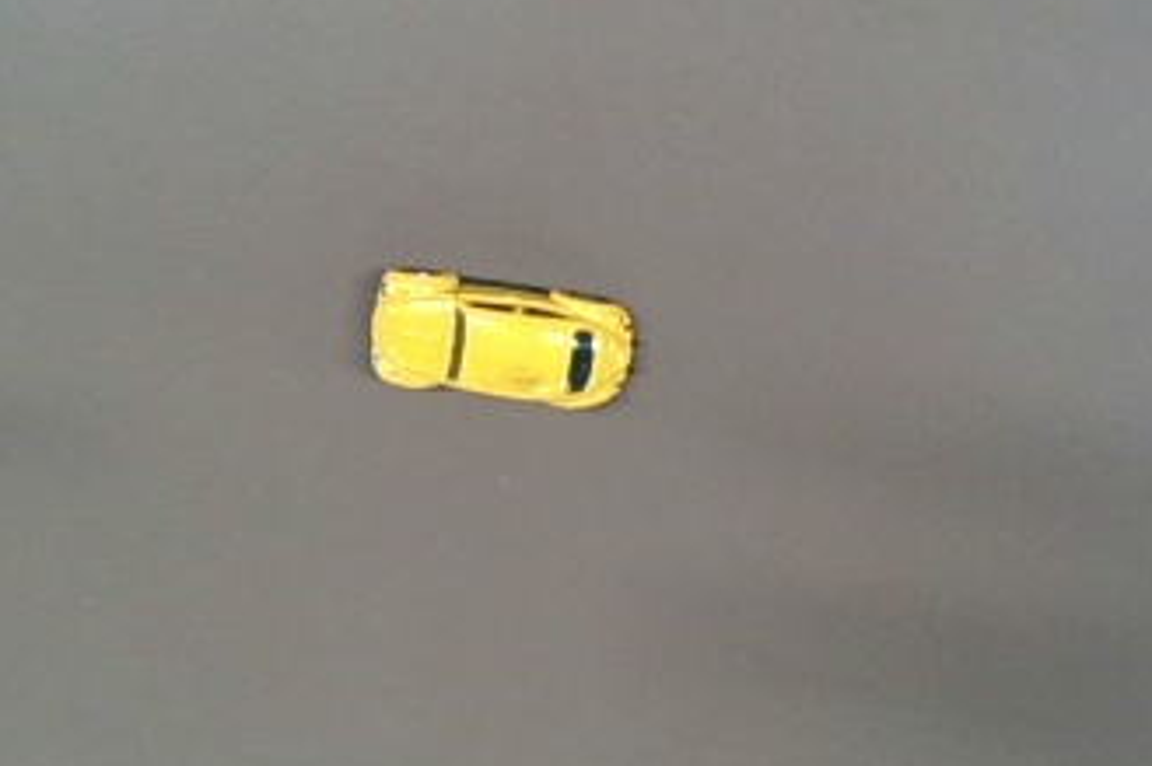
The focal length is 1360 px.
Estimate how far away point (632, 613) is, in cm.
59.8
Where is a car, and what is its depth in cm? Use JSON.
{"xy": [505, 341], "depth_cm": 54.0}
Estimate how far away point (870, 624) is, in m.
0.597
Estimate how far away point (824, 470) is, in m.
0.583
